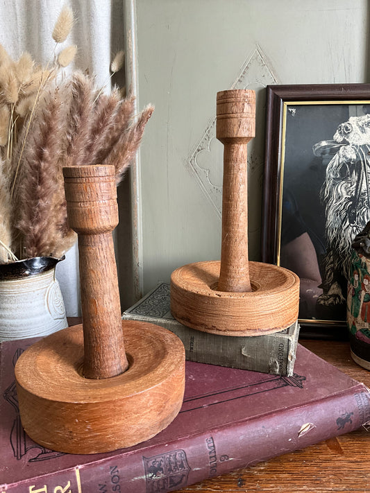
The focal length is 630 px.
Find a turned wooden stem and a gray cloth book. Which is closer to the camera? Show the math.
Turned wooden stem: pixel (96, 265), depth: about 45.3 cm
Gray cloth book: pixel (221, 345), depth: about 54.8 cm
Comparison: 45.3 < 54.8
Answer: turned wooden stem
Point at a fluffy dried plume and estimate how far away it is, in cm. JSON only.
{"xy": [39, 180], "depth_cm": 57.3}
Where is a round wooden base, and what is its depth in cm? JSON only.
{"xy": [104, 399], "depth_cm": 42.5}
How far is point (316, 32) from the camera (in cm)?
62.7
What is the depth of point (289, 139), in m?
0.644
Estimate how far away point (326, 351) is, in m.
0.636
